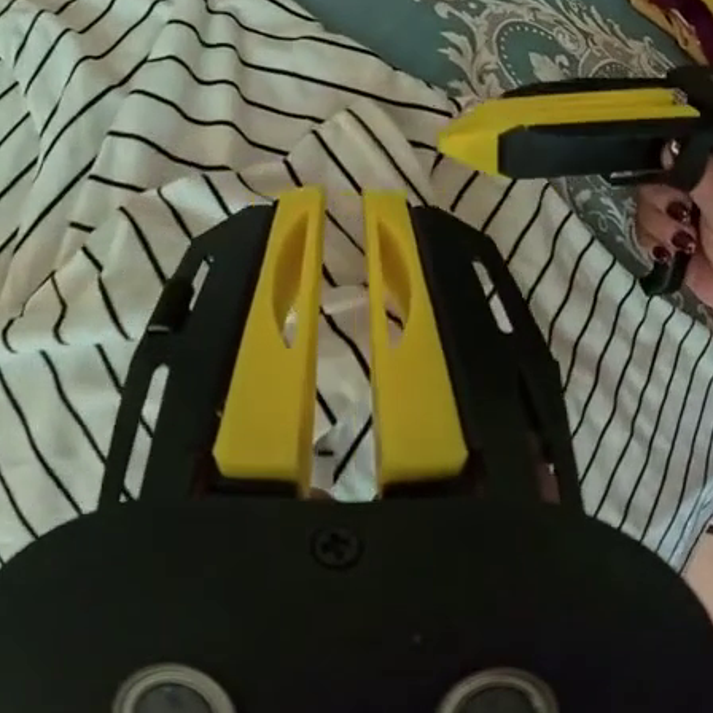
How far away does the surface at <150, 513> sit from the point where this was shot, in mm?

59 mm

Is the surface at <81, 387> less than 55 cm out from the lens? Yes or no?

yes

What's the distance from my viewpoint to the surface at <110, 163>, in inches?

9.2 in

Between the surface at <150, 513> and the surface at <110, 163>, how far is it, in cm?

25.5 cm

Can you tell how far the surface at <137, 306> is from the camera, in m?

0.242 m

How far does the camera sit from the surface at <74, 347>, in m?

0.234 m

